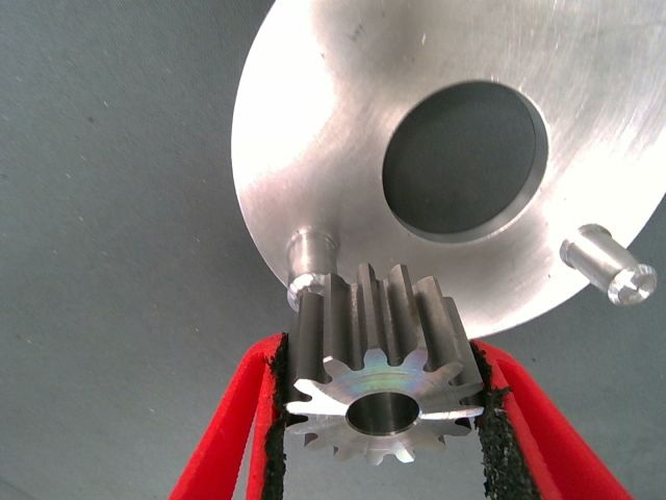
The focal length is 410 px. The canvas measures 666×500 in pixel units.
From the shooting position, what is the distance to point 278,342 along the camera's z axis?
0.286 ft

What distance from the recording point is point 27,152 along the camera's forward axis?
4.47 inches

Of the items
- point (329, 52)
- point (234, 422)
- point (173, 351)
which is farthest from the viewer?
point (173, 351)

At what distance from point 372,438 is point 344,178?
2.73 inches

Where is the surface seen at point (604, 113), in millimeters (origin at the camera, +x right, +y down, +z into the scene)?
(76, -41, 115)

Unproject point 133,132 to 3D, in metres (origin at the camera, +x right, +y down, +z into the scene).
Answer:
(-0.058, -0.034, 0.113)

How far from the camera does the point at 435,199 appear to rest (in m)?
0.130

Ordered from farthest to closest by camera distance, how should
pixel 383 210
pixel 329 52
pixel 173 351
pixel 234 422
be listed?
pixel 173 351
pixel 383 210
pixel 329 52
pixel 234 422

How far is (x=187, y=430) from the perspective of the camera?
0.176 metres

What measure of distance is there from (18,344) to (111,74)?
0.353ft

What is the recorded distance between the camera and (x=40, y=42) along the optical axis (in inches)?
3.96

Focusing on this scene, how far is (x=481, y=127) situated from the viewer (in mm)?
119

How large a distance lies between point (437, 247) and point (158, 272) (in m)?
0.093

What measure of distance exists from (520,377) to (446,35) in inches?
3.27

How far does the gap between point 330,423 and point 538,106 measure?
100 millimetres

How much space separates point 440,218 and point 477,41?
0.052 meters

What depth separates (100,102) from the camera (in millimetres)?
108

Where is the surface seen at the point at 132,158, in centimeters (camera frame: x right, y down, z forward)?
(-6.0, -2.8, 11.6)

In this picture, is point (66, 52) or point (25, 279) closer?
point (66, 52)

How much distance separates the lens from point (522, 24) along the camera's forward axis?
10.2 cm

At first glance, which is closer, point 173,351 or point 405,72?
point 405,72

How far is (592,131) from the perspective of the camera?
0.386ft

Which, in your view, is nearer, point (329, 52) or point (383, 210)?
point (329, 52)
